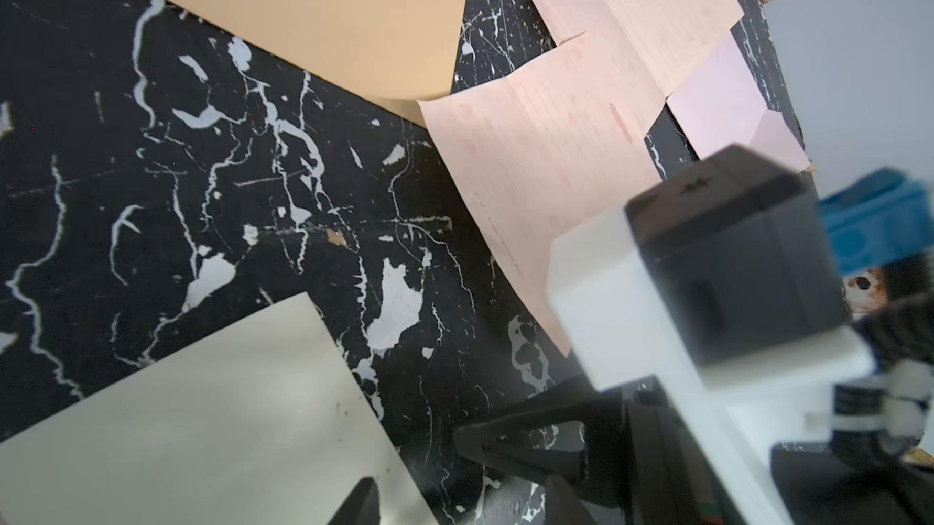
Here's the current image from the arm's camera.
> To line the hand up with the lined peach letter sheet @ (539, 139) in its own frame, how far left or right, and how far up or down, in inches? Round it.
2 inches to the right and 3 inches up
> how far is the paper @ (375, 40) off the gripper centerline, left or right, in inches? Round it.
2 inches to the left
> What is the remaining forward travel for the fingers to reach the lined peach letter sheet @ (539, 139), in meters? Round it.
approximately 0.19 meters
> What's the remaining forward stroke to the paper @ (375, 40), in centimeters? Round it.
approximately 16 centimeters
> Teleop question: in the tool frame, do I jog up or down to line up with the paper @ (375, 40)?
up
